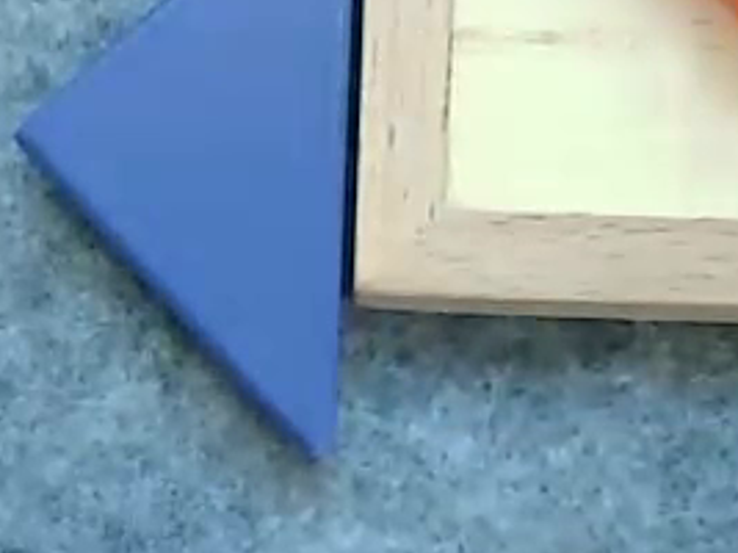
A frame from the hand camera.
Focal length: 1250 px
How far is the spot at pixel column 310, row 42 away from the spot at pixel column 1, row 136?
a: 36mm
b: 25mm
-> a
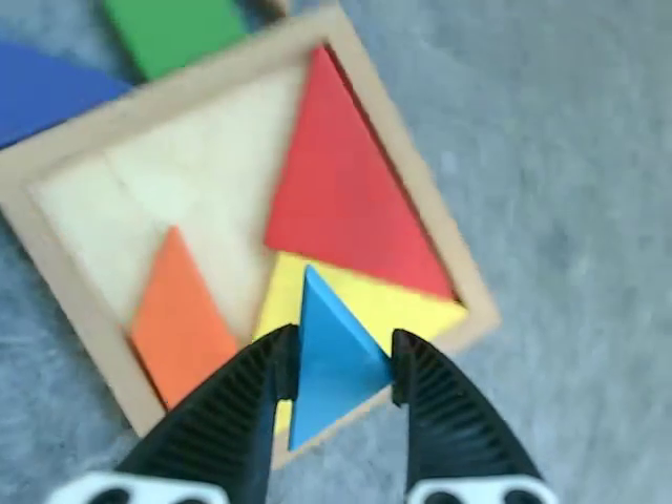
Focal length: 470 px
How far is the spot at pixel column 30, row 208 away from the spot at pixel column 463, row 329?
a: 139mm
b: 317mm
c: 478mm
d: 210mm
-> a
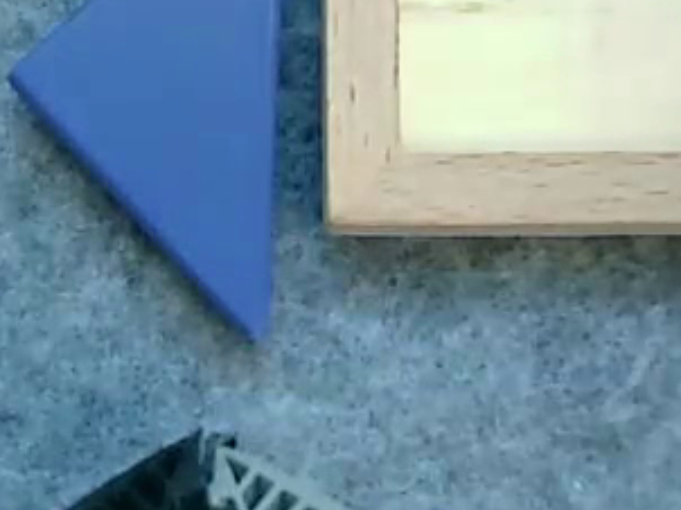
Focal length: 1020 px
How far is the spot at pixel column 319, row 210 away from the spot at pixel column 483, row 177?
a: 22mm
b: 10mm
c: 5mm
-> a
